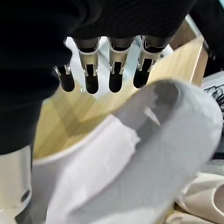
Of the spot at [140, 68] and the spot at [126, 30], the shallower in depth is the spot at [126, 30].
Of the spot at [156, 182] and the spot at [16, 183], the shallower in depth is the spot at [16, 183].
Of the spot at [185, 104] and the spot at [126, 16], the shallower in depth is the spot at [126, 16].
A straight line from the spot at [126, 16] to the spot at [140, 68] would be 6.8 cm long.
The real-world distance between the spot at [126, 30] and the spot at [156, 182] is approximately 7.9 cm.
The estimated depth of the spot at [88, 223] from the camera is 8.3 cm.
